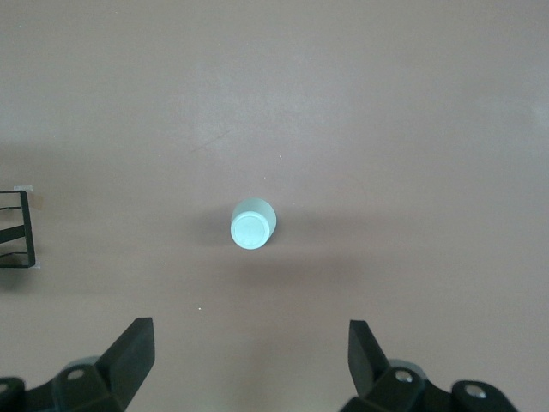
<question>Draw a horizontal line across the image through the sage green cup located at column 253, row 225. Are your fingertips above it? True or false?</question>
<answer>False.</answer>
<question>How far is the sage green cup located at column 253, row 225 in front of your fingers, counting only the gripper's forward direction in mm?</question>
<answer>About 313 mm, forward only.</answer>
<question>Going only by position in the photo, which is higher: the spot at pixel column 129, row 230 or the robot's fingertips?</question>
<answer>The spot at pixel column 129, row 230 is higher in the photo.</answer>
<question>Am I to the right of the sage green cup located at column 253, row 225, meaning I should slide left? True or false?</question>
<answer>true</answer>
